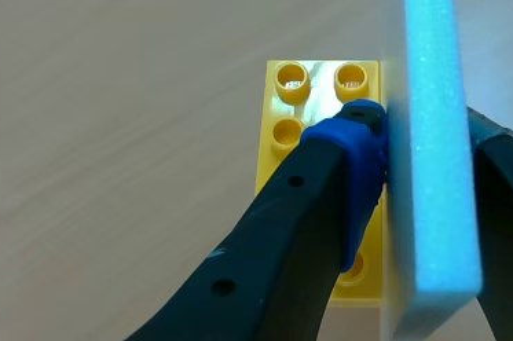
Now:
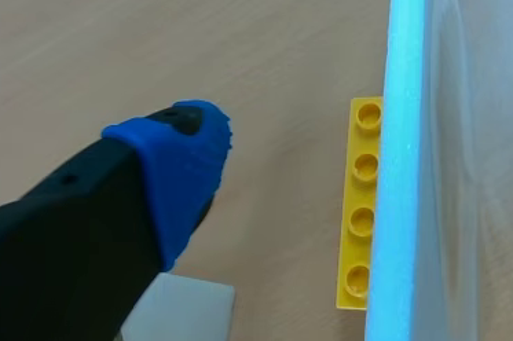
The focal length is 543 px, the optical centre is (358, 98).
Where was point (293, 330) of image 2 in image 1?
out of view
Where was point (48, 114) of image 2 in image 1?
out of view
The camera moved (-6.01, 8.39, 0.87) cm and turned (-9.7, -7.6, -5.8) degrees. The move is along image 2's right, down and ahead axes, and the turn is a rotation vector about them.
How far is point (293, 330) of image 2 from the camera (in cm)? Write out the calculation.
Same point in image 1: out of view, so can't triangulate
Estimated depth: about 16.2 cm
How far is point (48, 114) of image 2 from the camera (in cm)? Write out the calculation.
Same point in image 1: out of view, so can't triangulate
Estimated depth: about 21.7 cm
